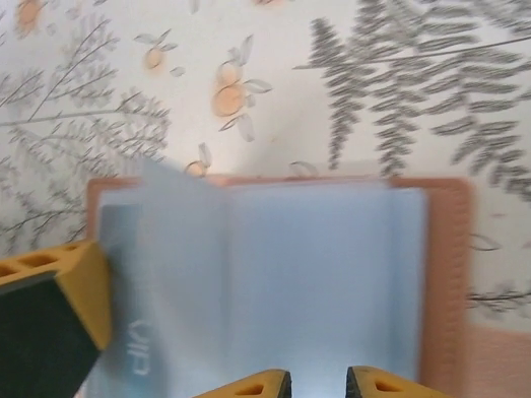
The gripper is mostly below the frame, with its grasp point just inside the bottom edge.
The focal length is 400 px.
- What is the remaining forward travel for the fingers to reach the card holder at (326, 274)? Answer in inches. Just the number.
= 1.5
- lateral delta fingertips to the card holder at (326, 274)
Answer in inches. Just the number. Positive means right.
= +0.1
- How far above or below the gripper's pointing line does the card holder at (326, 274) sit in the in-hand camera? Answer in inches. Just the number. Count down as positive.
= -0.3
